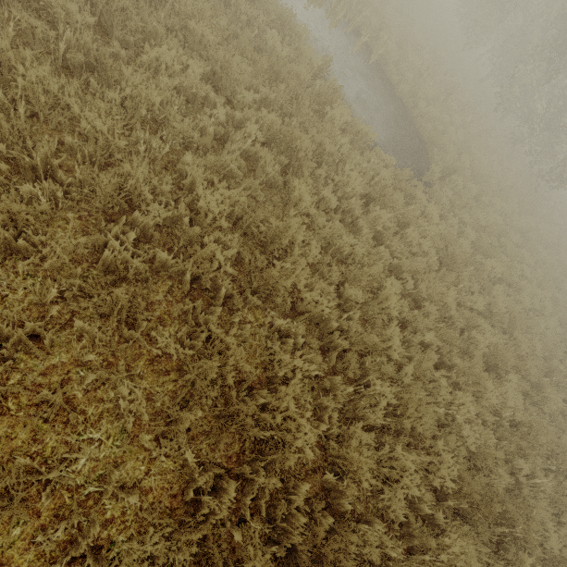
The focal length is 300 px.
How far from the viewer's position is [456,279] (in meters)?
7.80

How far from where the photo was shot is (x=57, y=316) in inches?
113

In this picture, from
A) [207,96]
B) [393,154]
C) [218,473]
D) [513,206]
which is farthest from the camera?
[513,206]

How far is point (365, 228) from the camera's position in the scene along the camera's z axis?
600 cm

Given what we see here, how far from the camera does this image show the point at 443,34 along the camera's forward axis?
22214mm

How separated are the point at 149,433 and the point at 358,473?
98.0 inches

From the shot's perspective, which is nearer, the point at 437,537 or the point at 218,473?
the point at 218,473

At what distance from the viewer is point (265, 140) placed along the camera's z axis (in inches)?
223

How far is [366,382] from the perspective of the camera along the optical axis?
4693 mm

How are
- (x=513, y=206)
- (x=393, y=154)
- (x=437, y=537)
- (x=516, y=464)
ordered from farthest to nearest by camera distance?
(x=513, y=206) → (x=393, y=154) → (x=516, y=464) → (x=437, y=537)

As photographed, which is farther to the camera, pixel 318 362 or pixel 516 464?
pixel 516 464

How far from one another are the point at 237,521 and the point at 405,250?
5.73 m

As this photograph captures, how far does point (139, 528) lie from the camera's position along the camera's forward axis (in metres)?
2.60

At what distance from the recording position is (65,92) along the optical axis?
3290 mm

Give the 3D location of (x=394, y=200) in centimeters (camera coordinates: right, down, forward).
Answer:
(243, -182, 648)

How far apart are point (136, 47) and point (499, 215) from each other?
46.8ft

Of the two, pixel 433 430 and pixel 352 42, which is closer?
pixel 433 430

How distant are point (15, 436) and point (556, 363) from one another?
41.6 ft

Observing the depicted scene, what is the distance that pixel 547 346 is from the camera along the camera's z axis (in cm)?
891

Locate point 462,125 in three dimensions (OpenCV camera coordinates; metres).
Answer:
(8.77, -7.72, 14.47)

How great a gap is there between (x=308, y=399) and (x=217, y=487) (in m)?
1.43

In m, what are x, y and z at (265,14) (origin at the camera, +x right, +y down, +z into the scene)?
(-0.42, -6.15, 6.86)

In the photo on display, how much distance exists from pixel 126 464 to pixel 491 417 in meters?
6.72
